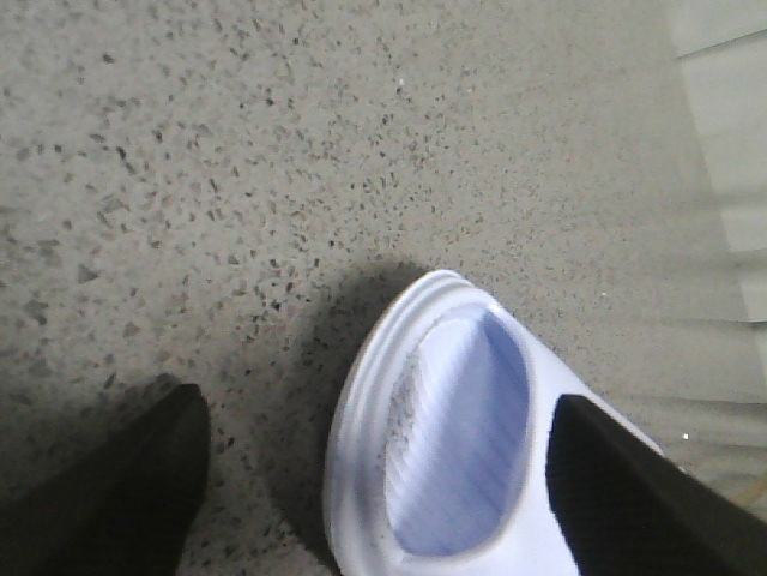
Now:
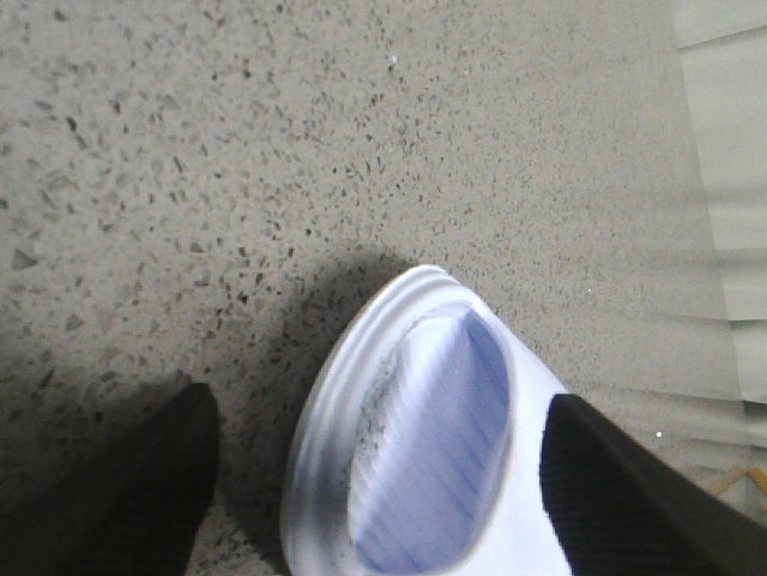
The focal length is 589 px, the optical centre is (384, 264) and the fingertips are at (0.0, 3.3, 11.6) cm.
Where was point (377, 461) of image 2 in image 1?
[408, 454]
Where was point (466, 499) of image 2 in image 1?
[493, 493]
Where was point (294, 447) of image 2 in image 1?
[330, 441]
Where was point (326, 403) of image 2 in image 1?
[358, 398]
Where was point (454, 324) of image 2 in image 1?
[472, 324]
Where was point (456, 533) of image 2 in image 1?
[484, 523]
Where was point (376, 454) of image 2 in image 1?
[407, 447]
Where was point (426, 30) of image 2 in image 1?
[429, 54]
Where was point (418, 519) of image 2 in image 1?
[448, 509]
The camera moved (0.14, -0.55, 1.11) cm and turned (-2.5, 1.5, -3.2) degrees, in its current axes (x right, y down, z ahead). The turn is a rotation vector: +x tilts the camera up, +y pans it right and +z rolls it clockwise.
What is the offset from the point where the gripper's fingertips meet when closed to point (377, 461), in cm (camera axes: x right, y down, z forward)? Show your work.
In image 1: (408, 454)
Lens distortion: small
Without the rotation = (408, 454) rotated by (2.5, -1.5, 3.2) degrees = (383, 427)
Parallax in y = 427 − 461 = -34 px
Pixels from centre = 427 − 264 = 163 px
Depth = (focal length × move down − pixels from centre × move ahead) ÷ parallax = (589 × (-0.55) − 163 × 1.11) ÷ (-34) = (-323.95 − 180.93) ÷ (-34) = -504.88 ÷ (-34) = 14.8 cm
Right of the camera = (x − centre x) × depth ÷ focal length = (377 − 384) × 14.8 ÷ 589 = -0.2 cm
Down from the camera = (y − centre y) × depth ÷ focal length = (461 − 264) × 14.8 ÷ 589 = 5.0 cm
From the fingertips = (right, down, depth) − fingertips = (-0.2, 5.0, 14.8) − (0.0, 3.3, 11.6) = (-0.2, 1.7, 3.2) cm
Between the fingers? no
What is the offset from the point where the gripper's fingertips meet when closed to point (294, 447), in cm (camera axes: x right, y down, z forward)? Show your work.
In image 1: (330, 441)
Lens distortion: small
Without the rotation = (330, 441) rotated by (2.5, -1.5, 3.2) degrees = (306, 410)
Parallax in y = 410 − 447 = -37 px
Pixels from centre = 410 − 264 = 146 px
Depth = (focal length × move down − pixels from centre × move ahead) ÷ parallax = (589 × (-0.55) − 146 × 1.11) ÷ (-37) = (-323.95 − 162.06) ÷ (-37) = -486.01 ÷ (-37) = 13.1 cm
Right of the camera = (x − centre x) × depth ÷ focal length = (294 − 384) × 13.1 ÷ 589 = -2.0 cm
Down from the camera = (y − centre y) × depth ÷ focal length = (447 − 264) × 13.1 ÷ 589 = 4.1 cm
From the fingertips = (right, down, depth) − fingertips = (-2.0, 4.1, 13.1) − (0.0, 3.3, 11.6) = (-2.0, 0.8, 1.5) cm
Between the fingers? maybe
